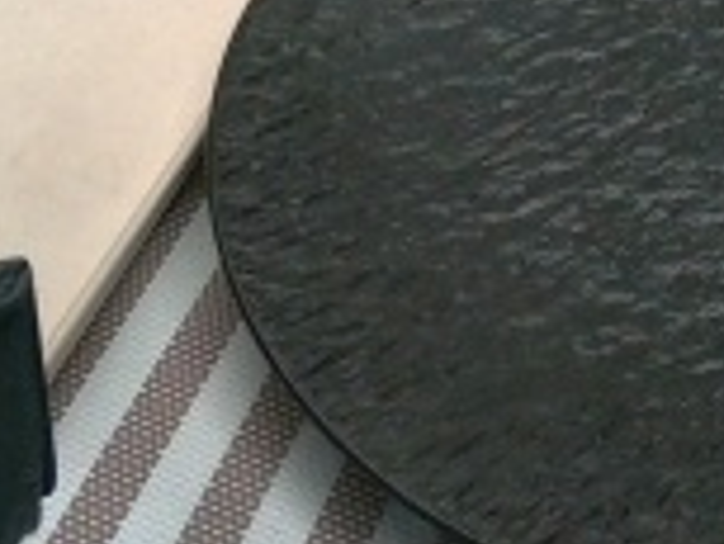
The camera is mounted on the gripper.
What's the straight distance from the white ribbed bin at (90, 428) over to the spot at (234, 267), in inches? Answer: I don't see any white ribbed bin in this image.
Can you see the plate? Answer: yep
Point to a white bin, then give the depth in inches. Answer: There isn't a white bin in this view.
